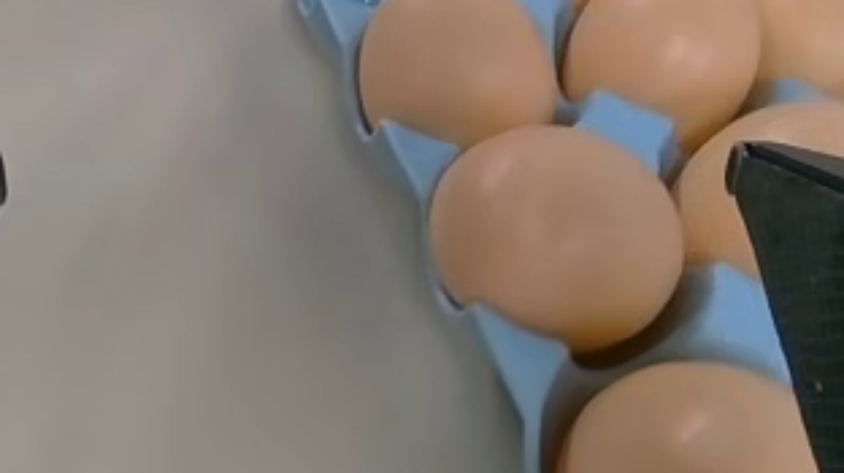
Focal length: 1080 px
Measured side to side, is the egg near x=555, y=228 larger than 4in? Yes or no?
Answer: no
